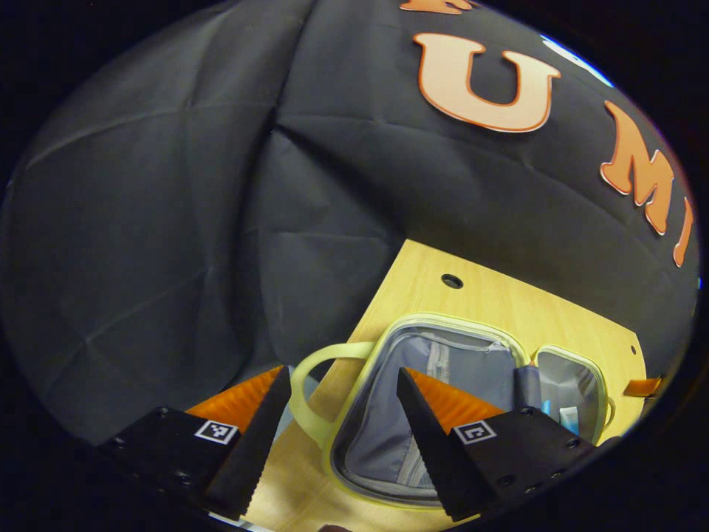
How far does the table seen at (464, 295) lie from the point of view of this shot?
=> 20in
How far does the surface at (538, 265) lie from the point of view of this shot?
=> 21in
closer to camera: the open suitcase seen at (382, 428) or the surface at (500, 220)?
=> the open suitcase seen at (382, 428)
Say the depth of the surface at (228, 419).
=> 3in
